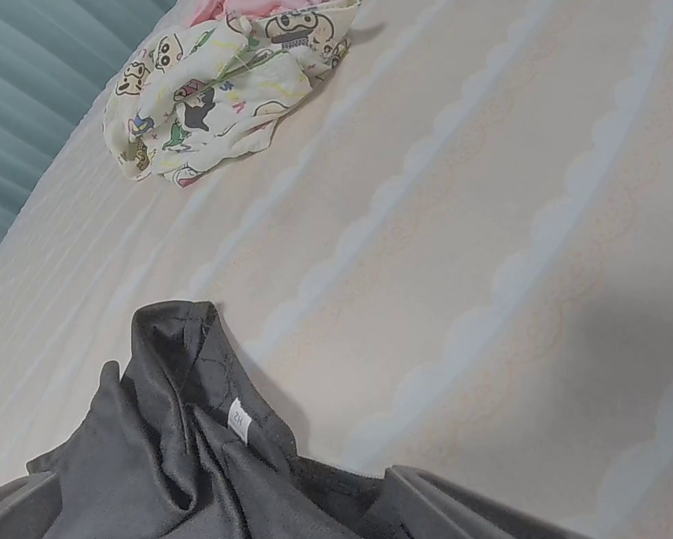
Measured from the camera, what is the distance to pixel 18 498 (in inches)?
1.83

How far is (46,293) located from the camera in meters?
0.392

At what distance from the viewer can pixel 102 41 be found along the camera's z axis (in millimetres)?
1100

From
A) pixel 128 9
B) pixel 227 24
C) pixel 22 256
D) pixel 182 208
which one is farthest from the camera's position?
pixel 128 9

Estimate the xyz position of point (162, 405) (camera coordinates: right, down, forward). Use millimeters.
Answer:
(-95, 78, 174)

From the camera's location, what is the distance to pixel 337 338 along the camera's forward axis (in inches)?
6.63

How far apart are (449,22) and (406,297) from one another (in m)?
0.206

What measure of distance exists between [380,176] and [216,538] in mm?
201

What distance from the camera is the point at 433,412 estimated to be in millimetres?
134

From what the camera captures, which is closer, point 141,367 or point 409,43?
point 141,367

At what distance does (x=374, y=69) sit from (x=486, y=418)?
0.755 feet

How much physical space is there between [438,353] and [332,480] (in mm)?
65

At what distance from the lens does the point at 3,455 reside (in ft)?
0.855

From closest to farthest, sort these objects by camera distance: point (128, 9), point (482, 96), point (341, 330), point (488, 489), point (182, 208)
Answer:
point (488, 489)
point (341, 330)
point (482, 96)
point (182, 208)
point (128, 9)

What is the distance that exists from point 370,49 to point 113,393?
31.6 centimetres

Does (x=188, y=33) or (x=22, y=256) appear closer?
(x=188, y=33)

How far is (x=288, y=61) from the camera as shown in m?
0.234

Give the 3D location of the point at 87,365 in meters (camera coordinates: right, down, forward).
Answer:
(-0.218, 0.086, 0.254)

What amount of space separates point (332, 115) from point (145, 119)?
19.6 centimetres

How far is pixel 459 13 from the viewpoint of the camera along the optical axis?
234 millimetres

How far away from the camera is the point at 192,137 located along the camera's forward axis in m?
0.297

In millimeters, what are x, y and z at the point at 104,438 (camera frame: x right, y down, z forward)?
(-145, 112, 180)

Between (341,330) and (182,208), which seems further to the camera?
(182,208)
